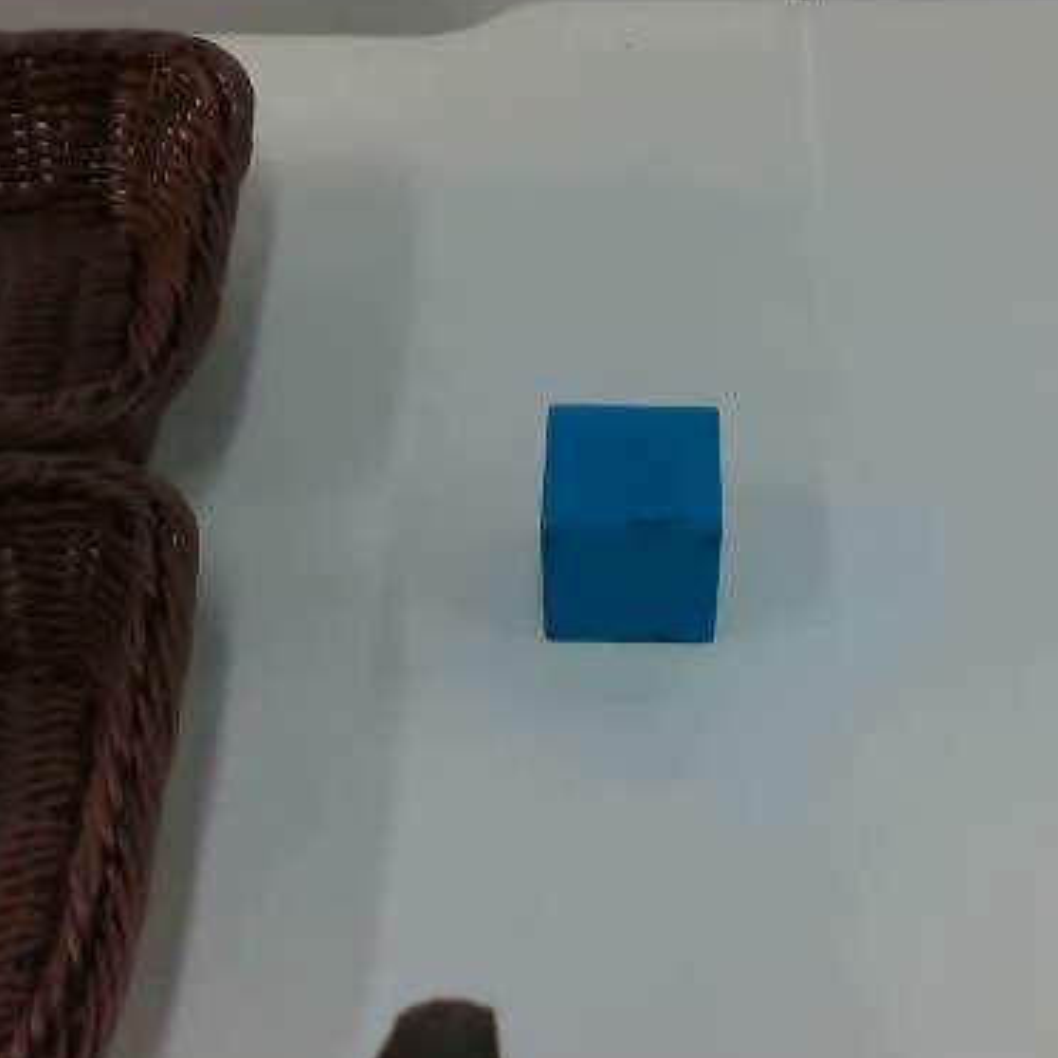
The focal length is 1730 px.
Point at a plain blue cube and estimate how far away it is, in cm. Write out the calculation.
Location: (627, 470)
Endpoints: (631, 408), (631, 641)
Span in the image = 641 - 408 = 233 px
Real span: about 6.6 cm
Distance from the camera = focal length * real span / span in the image = 1730 * 6.6 / 233 = 49.0 cm
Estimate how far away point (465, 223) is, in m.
0.63
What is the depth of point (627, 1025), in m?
0.42
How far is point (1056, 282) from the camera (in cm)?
60.2
